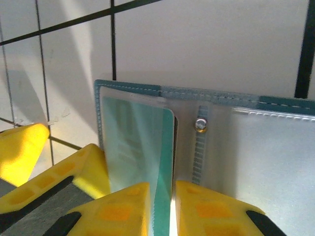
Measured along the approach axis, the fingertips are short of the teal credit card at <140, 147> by 2.1 cm.
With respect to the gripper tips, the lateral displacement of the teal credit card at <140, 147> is 1.1 cm left.
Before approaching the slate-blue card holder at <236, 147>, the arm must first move 3.2 cm right and 2.4 cm up.
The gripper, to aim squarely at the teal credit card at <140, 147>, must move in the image up.
